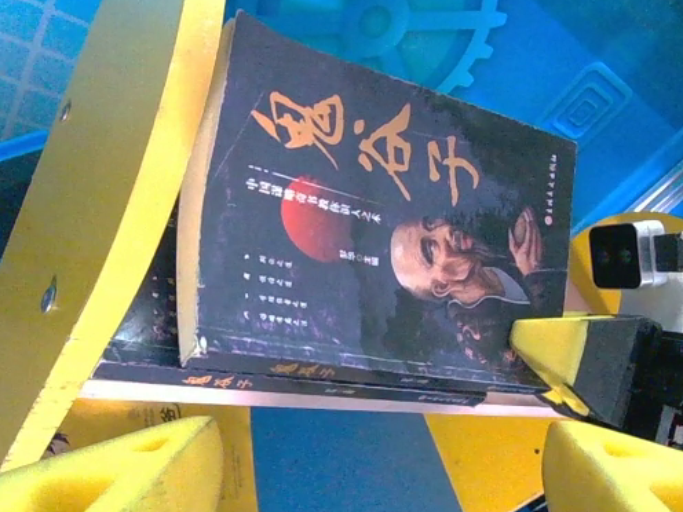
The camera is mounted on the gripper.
Tell me the distance from the camera to the surface at (x=496, y=119).
Answer: Somewhere near 11.5 inches.
Which of the surface at (x=627, y=386) or the surface at (x=306, y=121) is the shorter distance from the camera?
Answer: The surface at (x=306, y=121), I think.
Out of the surface at (x=47, y=209) and the surface at (x=431, y=467), which is closer in?
Answer: That would be the surface at (x=47, y=209).
Verify: the surface at (x=288, y=43) has smaller depth from the camera than the surface at (x=39, y=105). True or false?
Answer: True
